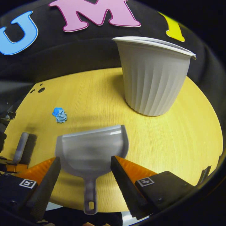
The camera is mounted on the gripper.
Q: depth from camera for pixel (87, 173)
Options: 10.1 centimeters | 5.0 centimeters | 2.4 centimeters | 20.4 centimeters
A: 20.4 centimeters
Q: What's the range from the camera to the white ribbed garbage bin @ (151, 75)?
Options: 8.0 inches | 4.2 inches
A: 8.0 inches
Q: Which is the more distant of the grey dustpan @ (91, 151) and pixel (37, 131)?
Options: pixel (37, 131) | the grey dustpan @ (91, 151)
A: pixel (37, 131)
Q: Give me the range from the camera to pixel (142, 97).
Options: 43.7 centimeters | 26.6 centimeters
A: 26.6 centimeters
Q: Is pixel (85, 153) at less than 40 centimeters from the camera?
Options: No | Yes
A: Yes
